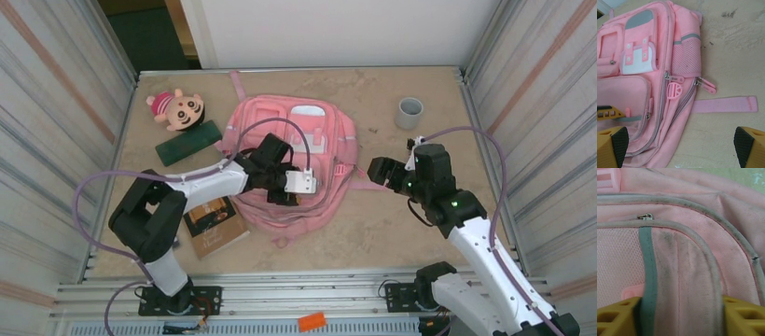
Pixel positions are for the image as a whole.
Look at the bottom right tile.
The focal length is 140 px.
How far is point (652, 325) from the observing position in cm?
7.8

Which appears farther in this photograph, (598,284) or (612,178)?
(612,178)

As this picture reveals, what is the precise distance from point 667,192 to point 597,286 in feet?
0.299

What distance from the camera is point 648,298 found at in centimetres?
8.0

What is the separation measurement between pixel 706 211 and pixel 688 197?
1.01 inches

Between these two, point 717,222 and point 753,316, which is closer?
point 753,316

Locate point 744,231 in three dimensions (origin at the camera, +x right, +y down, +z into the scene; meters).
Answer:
(0.050, -0.016, 0.110)

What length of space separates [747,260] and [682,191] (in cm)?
7.7

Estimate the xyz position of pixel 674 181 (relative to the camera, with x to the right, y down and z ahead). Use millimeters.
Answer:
(-5, -61, 117)

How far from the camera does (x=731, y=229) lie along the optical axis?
0.319 ft

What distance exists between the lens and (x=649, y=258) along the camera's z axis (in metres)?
0.084

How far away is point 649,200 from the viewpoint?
0.323ft

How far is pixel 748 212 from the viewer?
0.109 meters

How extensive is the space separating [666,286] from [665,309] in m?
0.013

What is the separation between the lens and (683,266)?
0.087 meters

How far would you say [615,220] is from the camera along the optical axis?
99 millimetres
